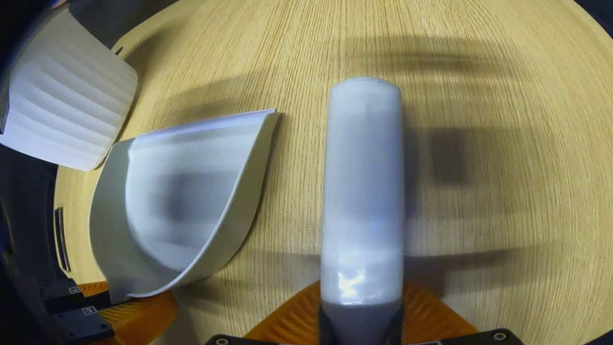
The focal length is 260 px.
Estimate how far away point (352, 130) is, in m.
0.11
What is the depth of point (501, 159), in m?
0.14
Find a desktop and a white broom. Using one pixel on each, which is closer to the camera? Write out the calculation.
Desktop: pixel (539, 161), depth ≈ 13.7 cm
White broom: pixel (363, 193), depth ≈ 10.6 cm
Depths: 10.6 < 13.7
Closer to the camera: white broom
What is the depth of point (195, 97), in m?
0.20
